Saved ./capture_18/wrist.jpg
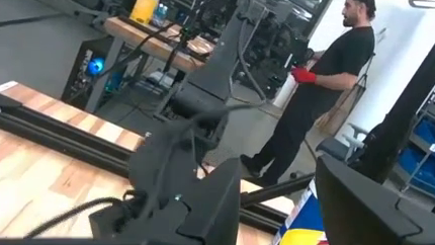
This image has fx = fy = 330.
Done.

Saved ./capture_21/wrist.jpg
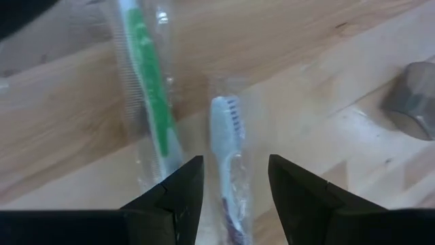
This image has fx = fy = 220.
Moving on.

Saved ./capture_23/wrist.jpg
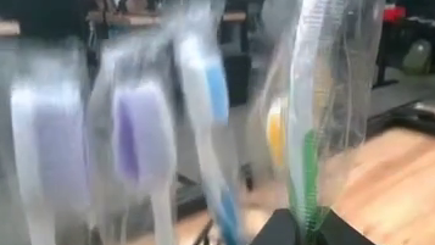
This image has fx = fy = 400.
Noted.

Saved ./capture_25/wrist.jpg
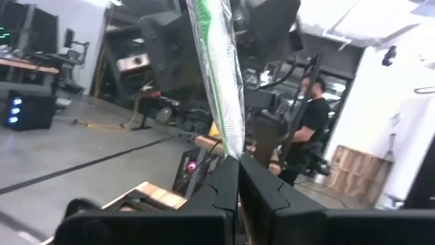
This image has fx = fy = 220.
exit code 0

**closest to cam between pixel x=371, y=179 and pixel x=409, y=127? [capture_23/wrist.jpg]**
pixel x=371, y=179

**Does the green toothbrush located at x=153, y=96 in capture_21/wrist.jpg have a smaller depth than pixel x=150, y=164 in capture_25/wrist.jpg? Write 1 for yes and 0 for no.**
1

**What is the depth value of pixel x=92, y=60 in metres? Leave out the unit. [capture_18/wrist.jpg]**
2.46

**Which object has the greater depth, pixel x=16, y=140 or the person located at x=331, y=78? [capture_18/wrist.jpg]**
person located at x=331, y=78

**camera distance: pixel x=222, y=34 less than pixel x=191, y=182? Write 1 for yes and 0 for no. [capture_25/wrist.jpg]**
1

